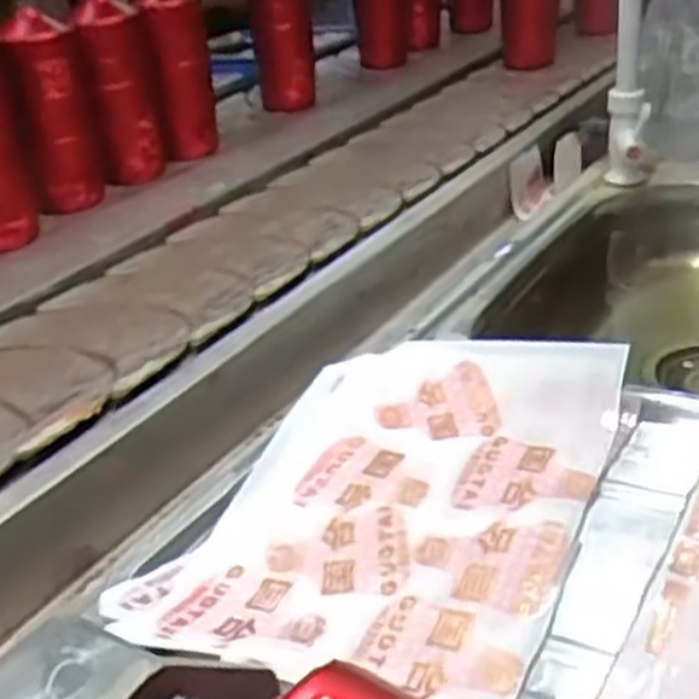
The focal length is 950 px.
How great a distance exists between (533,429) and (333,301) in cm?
21.8

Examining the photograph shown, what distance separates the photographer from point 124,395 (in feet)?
2.064

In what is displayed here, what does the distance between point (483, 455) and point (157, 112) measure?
0.661m

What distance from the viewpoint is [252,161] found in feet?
3.569

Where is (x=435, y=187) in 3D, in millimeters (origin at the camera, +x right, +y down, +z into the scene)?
(83, -156, 918)

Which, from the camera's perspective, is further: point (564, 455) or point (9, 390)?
point (9, 390)

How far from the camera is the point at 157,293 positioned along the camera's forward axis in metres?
0.783

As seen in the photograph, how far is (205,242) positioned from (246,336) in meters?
0.224

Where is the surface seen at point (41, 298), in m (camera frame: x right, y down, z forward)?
(-0.251, -0.041, 0.782)

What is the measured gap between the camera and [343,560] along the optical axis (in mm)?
491

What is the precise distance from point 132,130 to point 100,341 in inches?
15.18

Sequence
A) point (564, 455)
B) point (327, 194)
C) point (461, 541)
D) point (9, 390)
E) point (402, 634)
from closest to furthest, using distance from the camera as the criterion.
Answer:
point (402, 634), point (461, 541), point (564, 455), point (9, 390), point (327, 194)

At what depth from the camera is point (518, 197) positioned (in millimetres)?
991

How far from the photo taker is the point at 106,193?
1040 millimetres

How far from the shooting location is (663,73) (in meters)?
1.023

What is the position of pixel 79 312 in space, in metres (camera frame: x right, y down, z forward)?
(-0.215, -0.030, 0.763)

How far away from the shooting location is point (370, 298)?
77.4cm

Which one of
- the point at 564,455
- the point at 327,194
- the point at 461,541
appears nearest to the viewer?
the point at 461,541

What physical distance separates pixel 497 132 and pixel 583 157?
11.5 centimetres

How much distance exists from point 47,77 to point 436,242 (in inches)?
16.02

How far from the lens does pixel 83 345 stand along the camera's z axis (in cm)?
71.4

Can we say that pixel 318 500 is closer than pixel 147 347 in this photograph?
Yes
